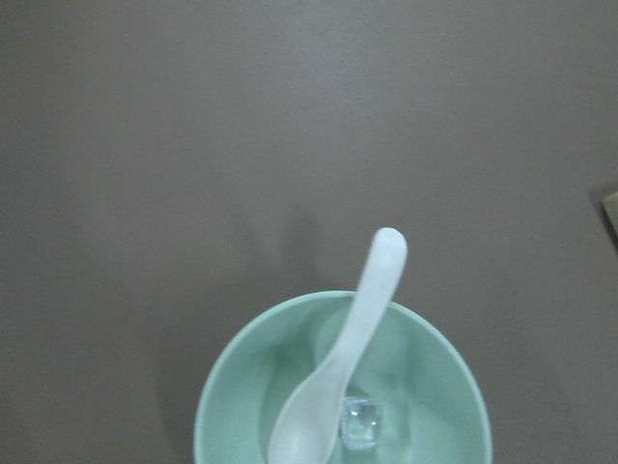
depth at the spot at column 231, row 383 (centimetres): 21.7
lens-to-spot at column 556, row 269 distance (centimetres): 27.8
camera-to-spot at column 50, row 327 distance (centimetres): 26.3
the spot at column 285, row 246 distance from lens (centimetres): 27.6
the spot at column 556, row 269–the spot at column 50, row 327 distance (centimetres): 30.7
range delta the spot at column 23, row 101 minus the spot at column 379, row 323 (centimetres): 5.6
